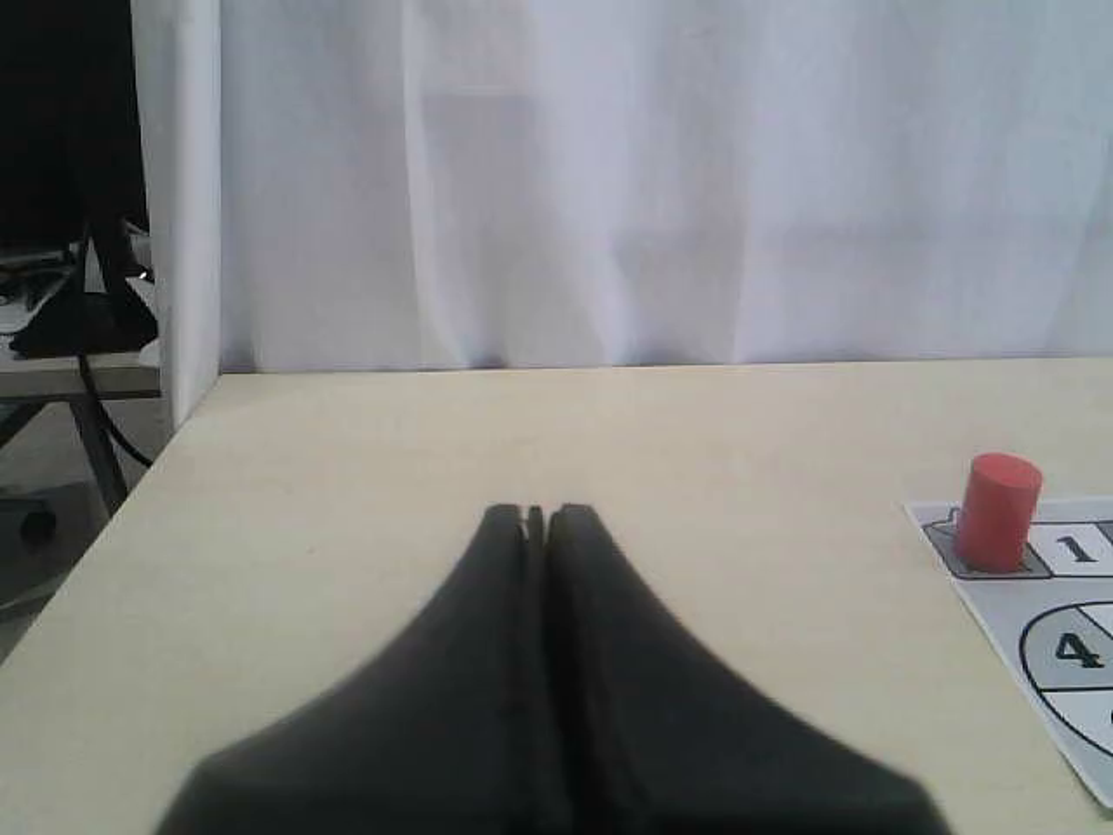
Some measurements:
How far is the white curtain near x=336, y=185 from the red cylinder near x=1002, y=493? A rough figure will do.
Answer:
48 cm
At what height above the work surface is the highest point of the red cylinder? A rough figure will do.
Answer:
5 cm
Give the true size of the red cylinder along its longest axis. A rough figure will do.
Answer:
6 cm
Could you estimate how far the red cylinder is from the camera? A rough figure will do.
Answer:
44 cm
